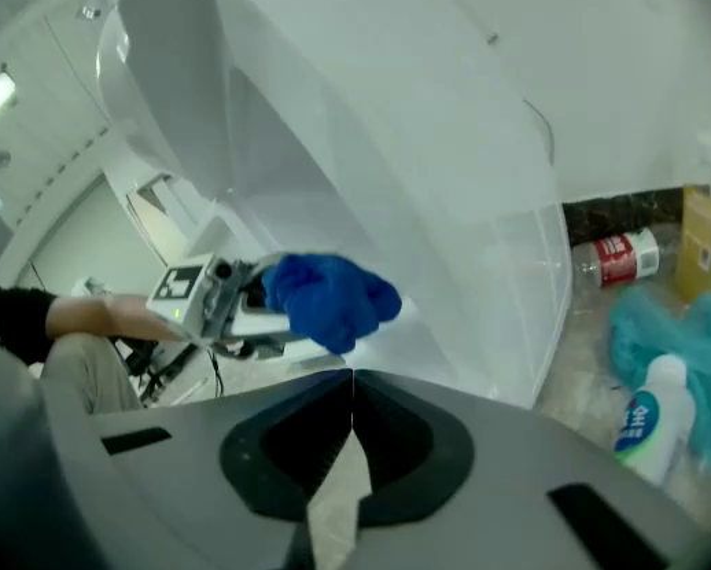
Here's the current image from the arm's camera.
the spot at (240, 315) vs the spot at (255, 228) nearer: spot at (240, 315)
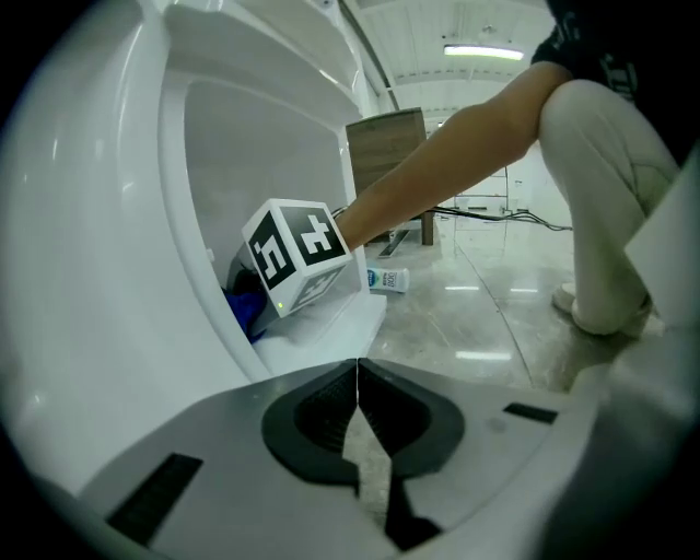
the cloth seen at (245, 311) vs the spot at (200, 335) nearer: spot at (200, 335)
